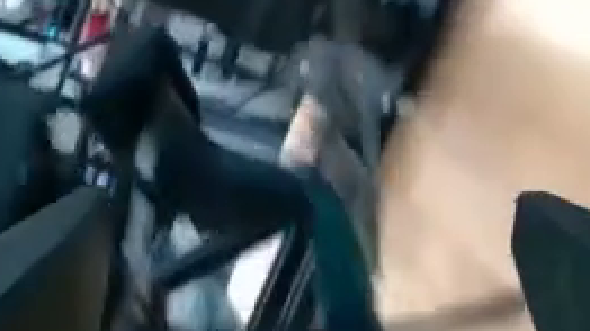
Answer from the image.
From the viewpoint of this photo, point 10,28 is 270.3 centimetres away.
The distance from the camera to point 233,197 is 25.8 centimetres.
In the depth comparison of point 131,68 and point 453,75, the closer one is point 131,68.
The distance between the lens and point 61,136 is 22.1 centimetres.
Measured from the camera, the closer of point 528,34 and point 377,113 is point 528,34.
